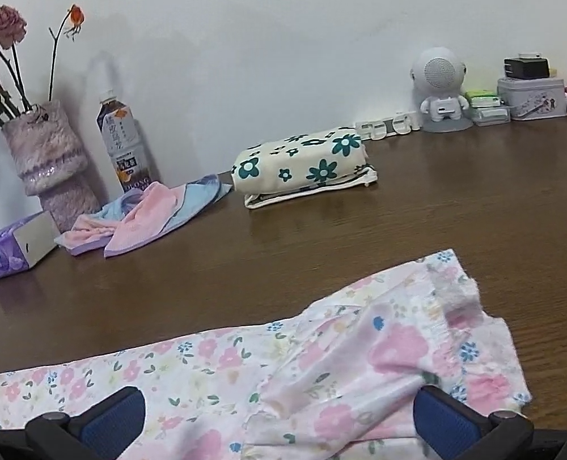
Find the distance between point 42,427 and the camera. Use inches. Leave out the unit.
2.8
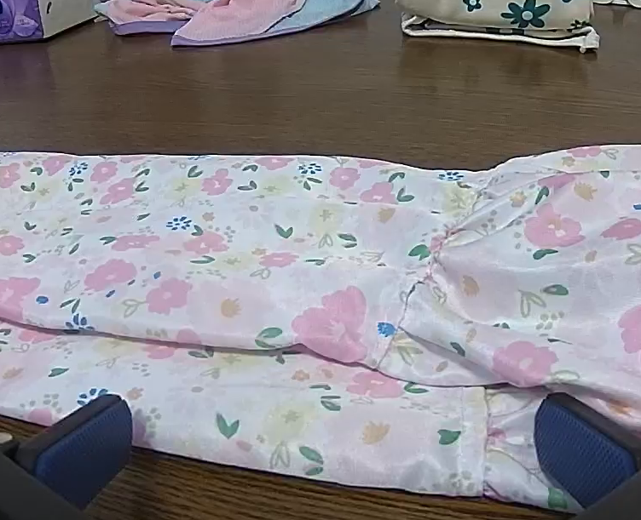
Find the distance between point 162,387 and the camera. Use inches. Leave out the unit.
6.7
